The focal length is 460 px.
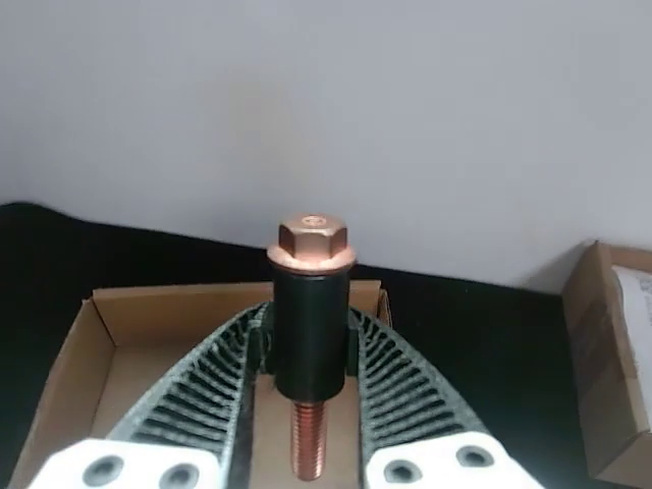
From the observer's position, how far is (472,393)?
0.858 feet

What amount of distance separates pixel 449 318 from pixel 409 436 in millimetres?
226

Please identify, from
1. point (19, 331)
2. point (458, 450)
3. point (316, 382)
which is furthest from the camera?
point (19, 331)

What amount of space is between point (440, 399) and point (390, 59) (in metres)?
0.185

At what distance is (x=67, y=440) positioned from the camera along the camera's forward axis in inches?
9.68

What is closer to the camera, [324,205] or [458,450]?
[458,450]

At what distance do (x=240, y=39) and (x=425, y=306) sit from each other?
0.647 ft

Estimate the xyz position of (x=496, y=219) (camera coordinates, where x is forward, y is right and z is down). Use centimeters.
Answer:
(28.8, 10.8, -1.2)

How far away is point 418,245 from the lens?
1.036ft

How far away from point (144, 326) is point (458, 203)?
210 millimetres

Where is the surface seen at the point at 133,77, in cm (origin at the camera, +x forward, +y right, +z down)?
(27.1, -11.0, -9.3)

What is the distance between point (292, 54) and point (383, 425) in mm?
202

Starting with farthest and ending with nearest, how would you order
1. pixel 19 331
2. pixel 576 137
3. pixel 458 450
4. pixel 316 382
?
pixel 19 331 > pixel 576 137 > pixel 316 382 > pixel 458 450

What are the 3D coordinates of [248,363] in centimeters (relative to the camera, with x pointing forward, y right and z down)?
(10.9, -1.8, 2.9)

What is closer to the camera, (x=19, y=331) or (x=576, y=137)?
(x=576, y=137)

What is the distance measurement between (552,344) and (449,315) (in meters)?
0.062

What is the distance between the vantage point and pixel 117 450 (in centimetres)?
7.6

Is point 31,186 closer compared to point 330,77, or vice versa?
point 330,77

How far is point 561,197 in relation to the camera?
268mm

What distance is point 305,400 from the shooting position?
125 millimetres

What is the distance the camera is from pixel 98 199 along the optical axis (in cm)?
35.4

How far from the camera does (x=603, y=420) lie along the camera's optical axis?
0.234 metres

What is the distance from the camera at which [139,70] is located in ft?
0.875
